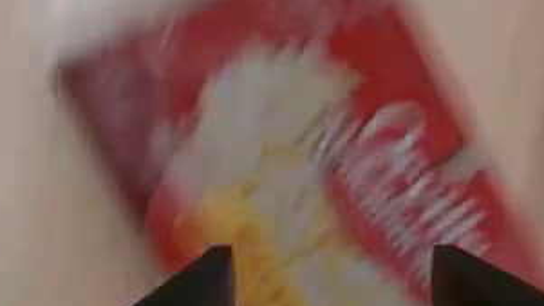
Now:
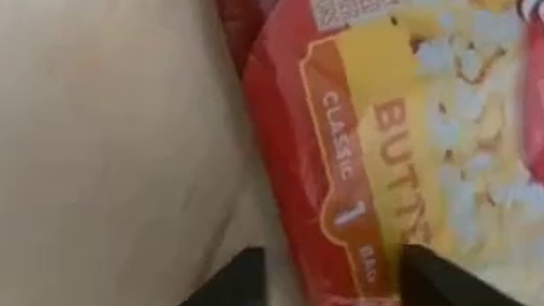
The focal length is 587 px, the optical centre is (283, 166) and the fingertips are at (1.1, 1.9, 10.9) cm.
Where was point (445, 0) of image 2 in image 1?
[262, 164]
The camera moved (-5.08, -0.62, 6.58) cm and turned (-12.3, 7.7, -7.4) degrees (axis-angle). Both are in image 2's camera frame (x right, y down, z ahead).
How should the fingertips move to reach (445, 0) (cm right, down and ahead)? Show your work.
In image 1: (262, 164)
Lens distortion: small
Without the rotation = (262, 164) rotated by (12.3, -7.7, 7.4) degrees = (189, 27)
Parallax in x = 189 - 445 = -256 px
Pixels from centre = 189 - 283 = -94 px
Depth = (focal length · move right - pixels from centre · move ahead) / parallax = (587 · (-5.08) - (-94) · 6.58) / (-256) = (-2981.96 - (-618.52)) / (-256) = -2363.44 / (-256) = 9.2 cm
Right of the camera = (x - centre x) · depth / focal length = (445 - 283) · 9.2 / 587 = 2.5 cm
Down from the camera = (y - centre y) · depth / focal length = (0 - 166) · 9.2 / 587 = -2.6 cm
Offset = (right, down, depth) - fingertips = (2.5, -2.6, 9.2) - (1.1, 1.9, 10.9) = (1.4, -4.5, -1.7) cm
Between the fingers? no
